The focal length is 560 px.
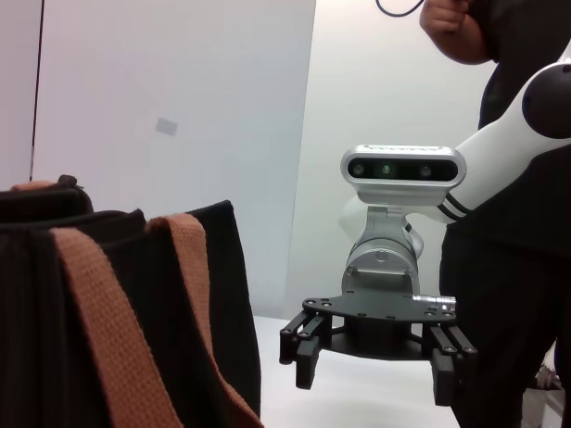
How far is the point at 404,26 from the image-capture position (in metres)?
1.772

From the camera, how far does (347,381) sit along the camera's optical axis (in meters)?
0.608

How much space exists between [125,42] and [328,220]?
1130mm

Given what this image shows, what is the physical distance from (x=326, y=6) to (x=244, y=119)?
1105 millimetres

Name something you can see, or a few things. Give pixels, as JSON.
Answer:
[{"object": "bag", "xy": [107, 325]}]

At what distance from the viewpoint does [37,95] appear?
0.836 meters

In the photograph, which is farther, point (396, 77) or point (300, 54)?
point (396, 77)

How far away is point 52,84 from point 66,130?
69mm

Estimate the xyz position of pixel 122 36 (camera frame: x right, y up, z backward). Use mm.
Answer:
(-235, 257, -821)

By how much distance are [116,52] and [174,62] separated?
0.087 metres

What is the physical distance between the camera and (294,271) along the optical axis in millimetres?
1877

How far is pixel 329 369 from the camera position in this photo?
0.636 m

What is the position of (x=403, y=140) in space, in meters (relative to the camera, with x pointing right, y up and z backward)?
(0.375, 0.235, -1.807)

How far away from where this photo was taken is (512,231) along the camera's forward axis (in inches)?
35.54

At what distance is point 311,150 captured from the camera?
72.19 inches

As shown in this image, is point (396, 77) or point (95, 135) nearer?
point (95, 135)

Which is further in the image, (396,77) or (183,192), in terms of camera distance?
(396,77)

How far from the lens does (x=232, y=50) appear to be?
81.2cm
